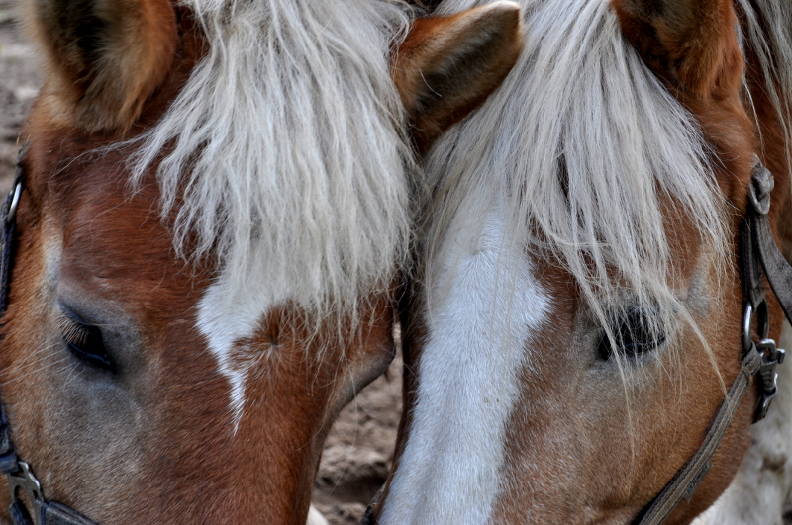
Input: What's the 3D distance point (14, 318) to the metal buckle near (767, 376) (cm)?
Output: roughly 53.6 cm
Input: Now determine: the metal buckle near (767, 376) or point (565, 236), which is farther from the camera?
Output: the metal buckle near (767, 376)
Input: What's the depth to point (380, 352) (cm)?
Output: roughly 74.8 cm
